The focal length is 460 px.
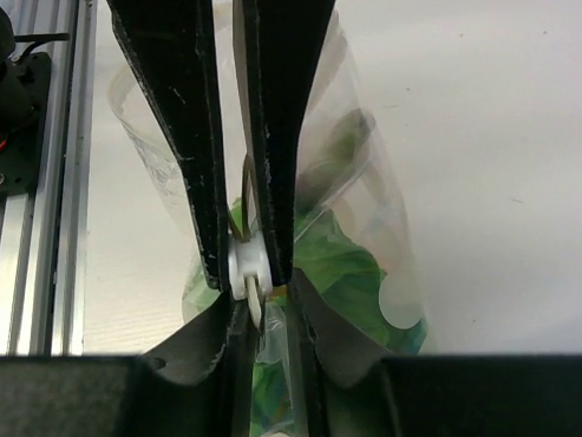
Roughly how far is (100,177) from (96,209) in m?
0.038

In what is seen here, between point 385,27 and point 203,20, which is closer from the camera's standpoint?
point 203,20

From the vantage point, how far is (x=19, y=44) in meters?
0.556

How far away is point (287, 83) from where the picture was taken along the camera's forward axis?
8.3 centimetres

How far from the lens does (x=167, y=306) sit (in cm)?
38.5

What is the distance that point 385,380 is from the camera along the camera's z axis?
35mm

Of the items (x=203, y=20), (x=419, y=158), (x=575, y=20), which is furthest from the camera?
(x=575, y=20)

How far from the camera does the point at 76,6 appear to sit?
1.985ft

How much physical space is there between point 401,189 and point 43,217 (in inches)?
13.45

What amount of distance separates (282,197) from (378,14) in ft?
1.726

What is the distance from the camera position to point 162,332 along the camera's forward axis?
37.4cm

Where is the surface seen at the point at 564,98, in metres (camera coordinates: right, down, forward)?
(0.279, -0.122, 0.477)

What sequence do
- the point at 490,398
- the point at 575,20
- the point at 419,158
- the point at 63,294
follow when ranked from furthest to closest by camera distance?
the point at 575,20
the point at 419,158
the point at 63,294
the point at 490,398

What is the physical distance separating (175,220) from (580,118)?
408mm

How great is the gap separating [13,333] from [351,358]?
394mm

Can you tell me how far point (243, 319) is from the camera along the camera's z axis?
0.100 meters

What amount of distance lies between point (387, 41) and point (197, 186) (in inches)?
19.57

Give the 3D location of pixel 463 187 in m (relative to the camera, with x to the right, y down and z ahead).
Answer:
(0.158, -0.029, 0.430)

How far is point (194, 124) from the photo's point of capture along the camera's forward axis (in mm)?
84

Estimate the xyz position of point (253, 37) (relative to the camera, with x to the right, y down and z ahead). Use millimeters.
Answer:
(-6, -31, 78)

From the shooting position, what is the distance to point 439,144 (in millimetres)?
456

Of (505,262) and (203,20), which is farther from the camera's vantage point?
(505,262)

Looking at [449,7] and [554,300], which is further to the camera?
[449,7]
